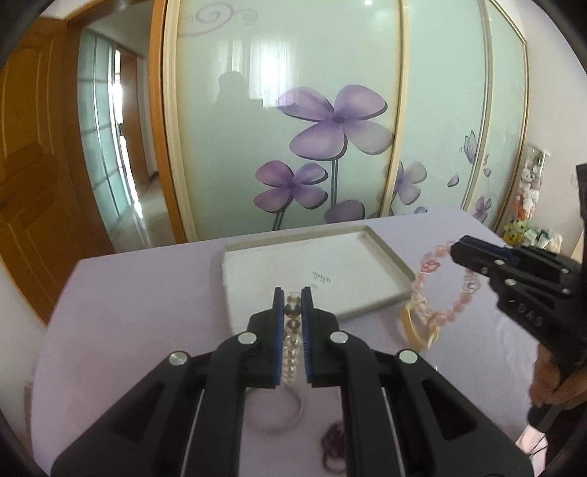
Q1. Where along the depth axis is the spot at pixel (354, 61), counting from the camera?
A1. Relative to the camera, the spot at pixel (354, 61) sits at a depth of 57.5 centimeters.

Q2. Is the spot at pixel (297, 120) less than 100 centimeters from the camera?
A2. Yes

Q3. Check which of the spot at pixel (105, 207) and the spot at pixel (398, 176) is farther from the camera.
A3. Seen from the camera, of the spot at pixel (105, 207) and the spot at pixel (398, 176) the further one is the spot at pixel (105, 207).

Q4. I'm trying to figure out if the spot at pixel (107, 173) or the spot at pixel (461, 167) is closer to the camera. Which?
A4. Of the spot at pixel (107, 173) and the spot at pixel (461, 167), the shallower in depth is the spot at pixel (461, 167).

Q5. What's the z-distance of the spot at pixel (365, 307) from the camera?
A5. The estimated depth of the spot at pixel (365, 307) from the camera is 29.0 centimeters.

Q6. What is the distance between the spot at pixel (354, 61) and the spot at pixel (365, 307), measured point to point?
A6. The distance of the spot at pixel (354, 61) from the spot at pixel (365, 307) is about 76.9 centimeters.

